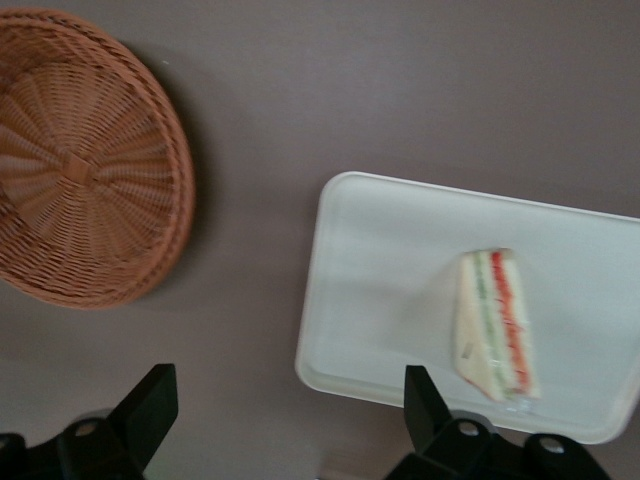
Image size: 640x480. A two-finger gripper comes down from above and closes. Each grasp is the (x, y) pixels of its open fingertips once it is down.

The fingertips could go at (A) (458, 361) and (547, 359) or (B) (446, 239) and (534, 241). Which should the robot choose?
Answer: A

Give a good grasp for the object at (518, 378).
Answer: [[453, 383], [548, 385]]

